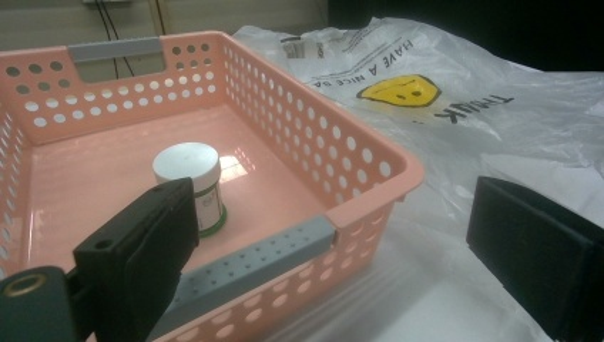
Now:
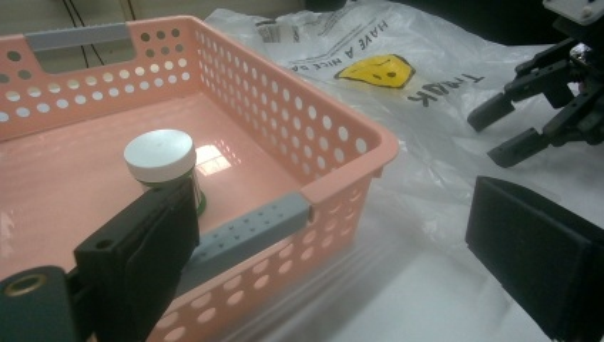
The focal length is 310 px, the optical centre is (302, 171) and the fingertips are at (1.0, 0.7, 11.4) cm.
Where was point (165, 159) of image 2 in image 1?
[192, 172]
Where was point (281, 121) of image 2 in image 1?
[304, 139]
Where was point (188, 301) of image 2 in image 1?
[210, 317]
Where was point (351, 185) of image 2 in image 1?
[376, 211]
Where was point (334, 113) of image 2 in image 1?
[358, 134]
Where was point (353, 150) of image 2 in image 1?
[377, 173]
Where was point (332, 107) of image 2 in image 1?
[357, 129]
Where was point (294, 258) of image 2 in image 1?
[313, 278]
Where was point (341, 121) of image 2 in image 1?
[365, 143]
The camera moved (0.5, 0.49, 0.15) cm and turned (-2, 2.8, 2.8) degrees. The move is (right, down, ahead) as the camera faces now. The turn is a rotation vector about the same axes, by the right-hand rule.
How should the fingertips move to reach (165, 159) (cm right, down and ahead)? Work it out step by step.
Same point in image 1: (192, 172)
Lens distortion: small
Without the rotation = (192, 172) rotated by (2, -2.8, -2.8) degrees = (175, 167)
Parallax in x = 175 - 165 = 10 px
Pixels from centre = 175 - 302 = -127 px
Depth = (focal length * move right - pixels from centre * move ahead) / parallax = (310 * 0.5 - (-127) * 0.15) / 10 = (155 - (-19.05)) / 10 = 174.05 / 10 = 17.4 cm
Right of the camera = (x - centre x) * depth / focal length = (165 - 302) * 17.4 / 310 = -7.7 cm
Down from the camera = (y - centre y) * depth / focal length = (159 - 171) * 17.4 / 310 = -0.7 cm
From the fingertips = (right, down, depth) - fingertips = (-7.7, -0.7, 17.4) - (1.0, 0.7, 11.4) = (-8.7, -1.4, 6.0) cm
Between the fingers? no
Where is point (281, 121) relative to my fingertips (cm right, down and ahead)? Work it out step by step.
Same point in image 1: (304, 139)
Lens distortion: small
Without the rotation = (304, 139) rotated by (2, -2.8, -2.8) degrees = (287, 128)
Parallax in y = 128 - 121 = 7 px, too small to triangulate
Estimated depth ≈ 23.9 cm
Right of the camera = (x - centre x) * depth / focal length = (281 - 302) * 23.9 / 310 = -1.6 cm
Down from the camera = (y - centre y) * depth / focal length = (121 - 171) * 23.9 / 310 = -3.9 cm
From the fingertips = (right, down, depth) - fingertips = (-1.6, -3.9, 23.9) - (1.0, 0.7, 11.4) = (-2.6, -4.6, 12.5) cm
Between the fingers? no
